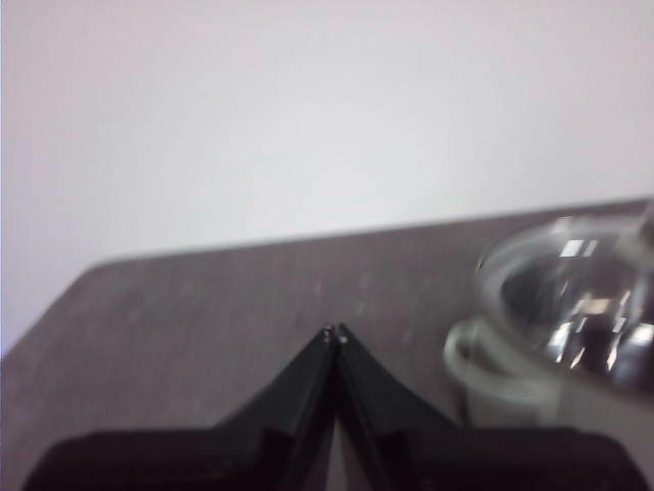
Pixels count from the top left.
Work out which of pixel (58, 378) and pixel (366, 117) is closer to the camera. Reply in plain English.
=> It looks like pixel (58, 378) is nearer.
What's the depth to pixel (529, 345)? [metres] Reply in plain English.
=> It's about 0.269 metres away.
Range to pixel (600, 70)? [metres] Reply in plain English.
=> I'd say 0.765 metres.
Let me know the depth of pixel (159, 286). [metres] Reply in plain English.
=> 0.704 metres.
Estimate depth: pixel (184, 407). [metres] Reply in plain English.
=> Approximately 0.450 metres.
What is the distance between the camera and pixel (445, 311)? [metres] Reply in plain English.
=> It's roughly 0.569 metres from the lens.
